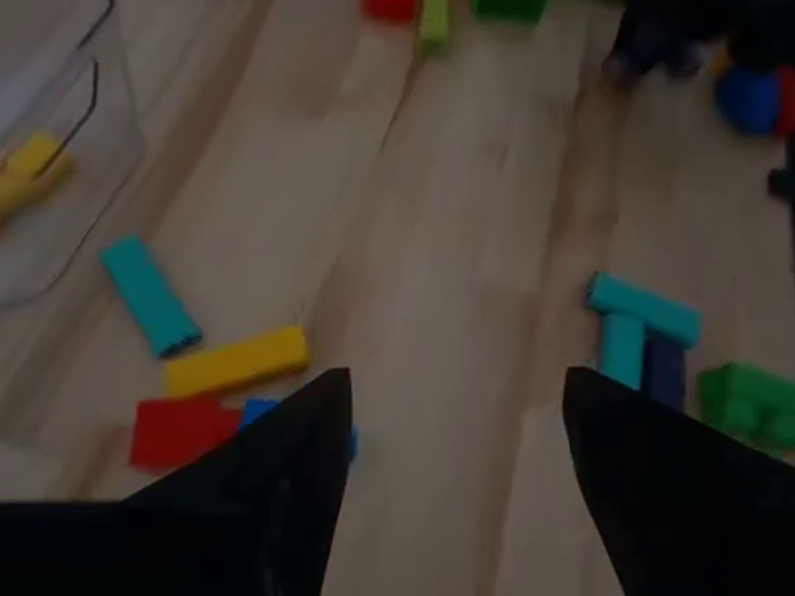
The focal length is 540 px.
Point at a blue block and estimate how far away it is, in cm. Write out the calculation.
Pixel: (163, 317)
Endpoints: (129, 307), (168, 285)
Apparent span = sqrt((168 - 129)**2 + (307 - 285)**2) = 45 px
Physical span ~ 2.4 cm
Depth = focal length * physical span / apparent span = 540 * 2.4 / 45 = 28.8 cm
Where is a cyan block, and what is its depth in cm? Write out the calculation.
Pixel: (621, 328)
Endpoints: (602, 348), (643, 353)
Apparent span = sqrt((643 - 602)**2 + (353 - 348)**2) = 41 px
Physical span ~ 2.7 cm
Depth = focal length * physical span / apparent span = 540 * 2.7 / 41 = 35.6 cm
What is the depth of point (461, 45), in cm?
45.8
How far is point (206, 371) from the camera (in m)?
0.29
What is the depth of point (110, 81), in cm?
37.7
